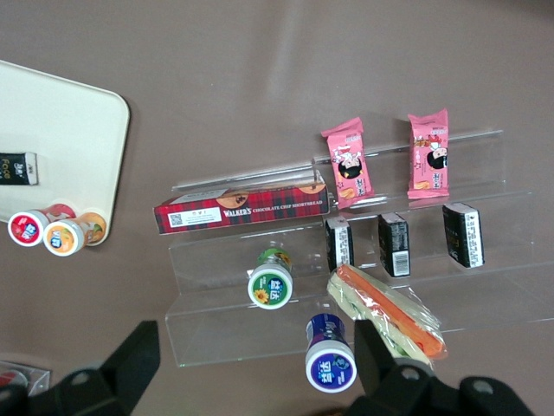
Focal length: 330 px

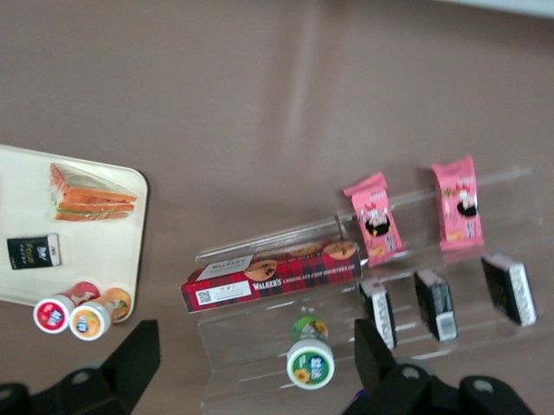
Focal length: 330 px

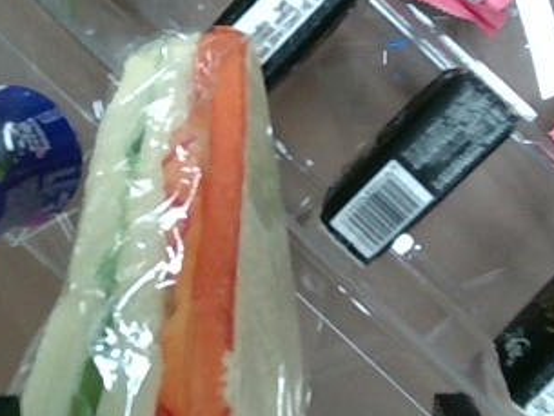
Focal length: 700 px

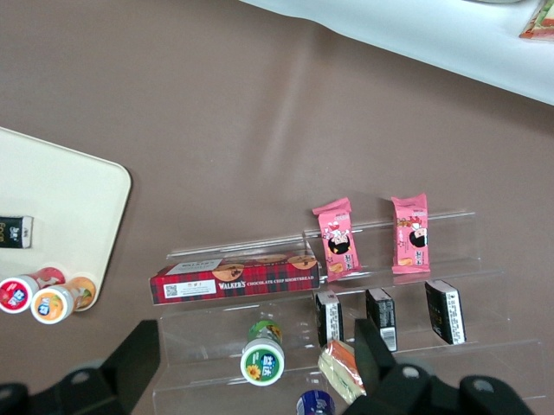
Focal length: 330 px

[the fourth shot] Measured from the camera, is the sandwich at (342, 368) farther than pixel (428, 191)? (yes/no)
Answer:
no
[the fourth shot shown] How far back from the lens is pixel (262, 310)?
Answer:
The range from the camera to pixel (262, 310) is 57.7 cm.
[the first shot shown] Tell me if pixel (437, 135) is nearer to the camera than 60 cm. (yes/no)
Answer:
yes
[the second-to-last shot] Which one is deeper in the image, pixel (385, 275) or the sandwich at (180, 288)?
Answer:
Depth comparison of the sandwich at (180, 288) and pixel (385, 275): the farther is pixel (385, 275).
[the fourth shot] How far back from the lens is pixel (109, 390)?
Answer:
Pixel (109, 390) appears at a camera distance of 8.9 cm.
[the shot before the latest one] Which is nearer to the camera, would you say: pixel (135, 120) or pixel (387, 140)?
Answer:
Looking at pixel (135, 120) and pixel (387, 140), the camera sits closer to pixel (135, 120).
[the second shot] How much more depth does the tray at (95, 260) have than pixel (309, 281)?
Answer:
The difference in camera distance, the tray at (95, 260) minus pixel (309, 281), is 13.4 cm.
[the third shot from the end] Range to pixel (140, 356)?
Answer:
The camera sees pixel (140, 356) at a depth of 12.0 cm.
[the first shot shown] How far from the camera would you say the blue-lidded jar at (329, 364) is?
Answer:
The depth of the blue-lidded jar at (329, 364) is 35.4 cm.
